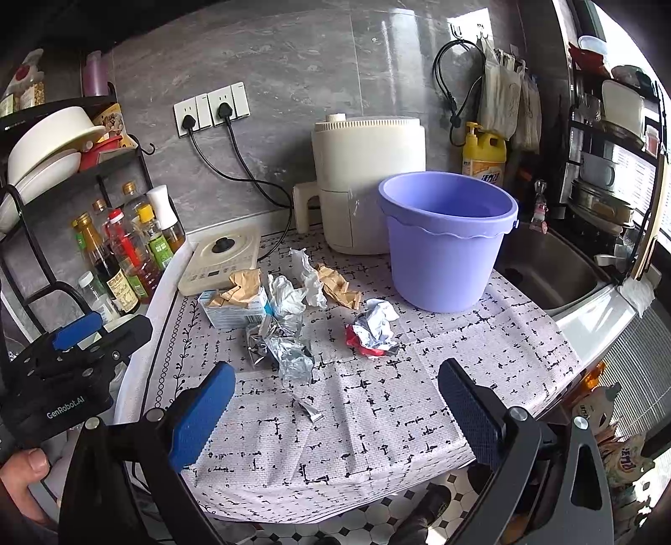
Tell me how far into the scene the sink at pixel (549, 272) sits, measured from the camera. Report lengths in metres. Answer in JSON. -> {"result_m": 0.539}
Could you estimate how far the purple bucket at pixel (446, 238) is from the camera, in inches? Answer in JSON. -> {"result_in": 10.1}
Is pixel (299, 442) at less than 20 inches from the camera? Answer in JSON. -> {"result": true}
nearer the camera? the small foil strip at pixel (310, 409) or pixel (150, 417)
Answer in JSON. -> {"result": "pixel (150, 417)"}
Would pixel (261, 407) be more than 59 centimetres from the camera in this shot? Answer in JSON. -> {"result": false}
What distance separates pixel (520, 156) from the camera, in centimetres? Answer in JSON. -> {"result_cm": 56.3}
